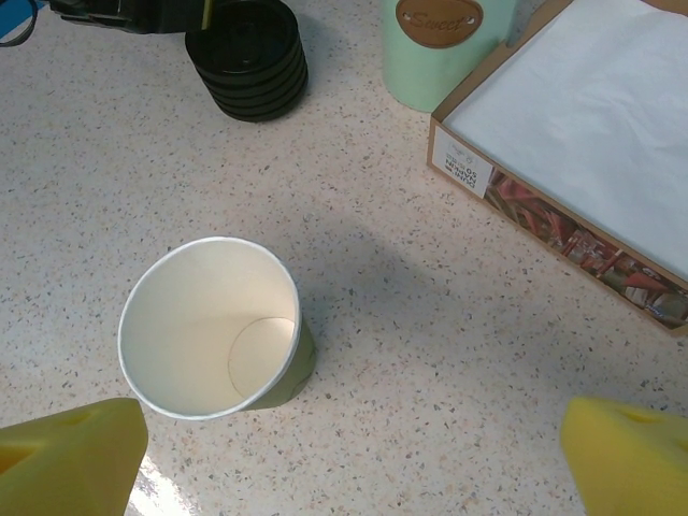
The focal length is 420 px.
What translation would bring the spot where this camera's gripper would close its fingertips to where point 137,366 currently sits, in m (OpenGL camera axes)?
(-0.101, -0.015, -0.106)

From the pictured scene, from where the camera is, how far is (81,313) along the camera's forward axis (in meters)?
0.330

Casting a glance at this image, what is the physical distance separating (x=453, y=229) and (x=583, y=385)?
135mm

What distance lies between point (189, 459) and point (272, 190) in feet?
0.686

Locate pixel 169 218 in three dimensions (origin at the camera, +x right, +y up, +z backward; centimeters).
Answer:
(-14.9, 3.7, -35.4)

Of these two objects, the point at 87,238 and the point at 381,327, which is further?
the point at 87,238

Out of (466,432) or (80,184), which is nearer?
(466,432)

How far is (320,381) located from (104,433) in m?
0.213

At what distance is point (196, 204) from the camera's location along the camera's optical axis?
356 mm

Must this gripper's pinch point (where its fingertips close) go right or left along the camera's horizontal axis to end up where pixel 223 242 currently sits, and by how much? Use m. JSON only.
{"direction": "left", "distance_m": 0.063}

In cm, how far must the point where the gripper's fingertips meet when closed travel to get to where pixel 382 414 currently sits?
19.2

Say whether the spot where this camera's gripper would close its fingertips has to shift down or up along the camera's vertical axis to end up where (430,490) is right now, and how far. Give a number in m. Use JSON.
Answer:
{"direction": "down", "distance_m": 0.103}

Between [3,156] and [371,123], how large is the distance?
36.2 cm

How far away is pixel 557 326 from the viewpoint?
280 mm

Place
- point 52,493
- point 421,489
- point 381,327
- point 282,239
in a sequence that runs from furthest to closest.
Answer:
point 282,239 > point 381,327 > point 421,489 > point 52,493

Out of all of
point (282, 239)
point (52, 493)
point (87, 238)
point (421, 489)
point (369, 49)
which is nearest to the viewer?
point (52, 493)

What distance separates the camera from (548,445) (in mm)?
253

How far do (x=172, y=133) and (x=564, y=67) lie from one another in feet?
1.119

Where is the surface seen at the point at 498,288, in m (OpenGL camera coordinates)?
(0.107, -0.018, -0.295)

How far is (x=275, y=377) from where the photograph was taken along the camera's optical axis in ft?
0.607

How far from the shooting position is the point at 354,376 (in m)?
0.284

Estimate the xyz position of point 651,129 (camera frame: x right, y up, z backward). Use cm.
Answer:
(21.7, 9.4, -29.4)

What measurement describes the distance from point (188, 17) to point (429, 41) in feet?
0.556

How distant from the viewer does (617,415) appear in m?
0.078

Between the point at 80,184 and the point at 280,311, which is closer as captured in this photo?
the point at 280,311

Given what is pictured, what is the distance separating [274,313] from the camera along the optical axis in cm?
29.8

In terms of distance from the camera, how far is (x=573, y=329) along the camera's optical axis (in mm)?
277
